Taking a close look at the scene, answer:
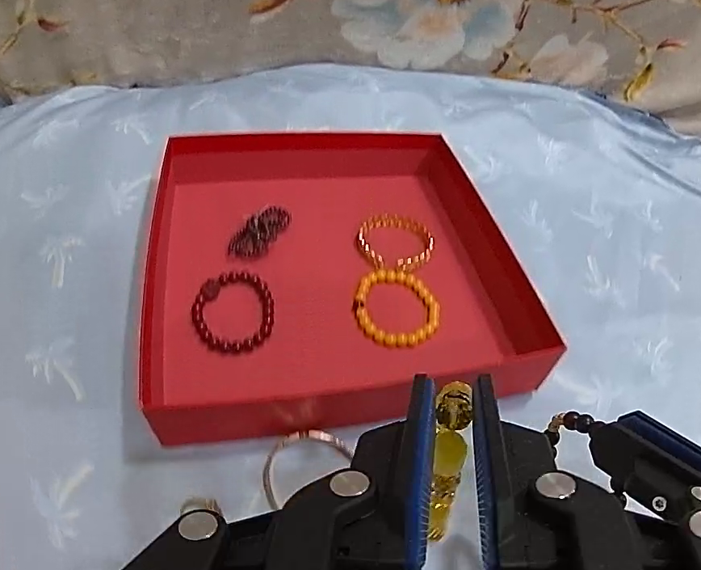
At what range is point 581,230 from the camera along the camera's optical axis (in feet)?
1.418

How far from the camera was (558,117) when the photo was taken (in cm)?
51.2

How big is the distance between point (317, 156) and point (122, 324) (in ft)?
0.696

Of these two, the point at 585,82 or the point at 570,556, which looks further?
the point at 585,82

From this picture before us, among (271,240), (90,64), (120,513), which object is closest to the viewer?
(120,513)

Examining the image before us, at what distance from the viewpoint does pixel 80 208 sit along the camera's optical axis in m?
0.362

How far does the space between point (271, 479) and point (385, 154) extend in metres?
0.287

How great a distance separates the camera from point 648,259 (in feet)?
1.369

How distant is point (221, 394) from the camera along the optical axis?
0.284m

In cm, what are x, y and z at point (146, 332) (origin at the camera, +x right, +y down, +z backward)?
(-11.3, 2.7, -25.7)

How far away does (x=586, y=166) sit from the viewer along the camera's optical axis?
1.567 ft

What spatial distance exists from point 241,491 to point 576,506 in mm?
216

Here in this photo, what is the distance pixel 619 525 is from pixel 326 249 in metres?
0.326

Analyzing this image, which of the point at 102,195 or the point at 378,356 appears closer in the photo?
the point at 378,356

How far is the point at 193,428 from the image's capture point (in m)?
0.242

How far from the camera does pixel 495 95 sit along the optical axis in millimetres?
529

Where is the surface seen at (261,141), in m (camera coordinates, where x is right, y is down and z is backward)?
(-0.076, -0.114, -0.391)

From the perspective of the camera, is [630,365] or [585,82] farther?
[585,82]

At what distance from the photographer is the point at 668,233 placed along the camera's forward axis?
1.474 feet

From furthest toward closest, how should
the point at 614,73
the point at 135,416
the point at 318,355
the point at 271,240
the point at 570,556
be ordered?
1. the point at 614,73
2. the point at 271,240
3. the point at 318,355
4. the point at 135,416
5. the point at 570,556

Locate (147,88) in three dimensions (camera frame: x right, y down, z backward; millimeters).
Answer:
(-243, -216, -508)

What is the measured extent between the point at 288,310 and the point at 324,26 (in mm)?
346

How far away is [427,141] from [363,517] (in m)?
0.387
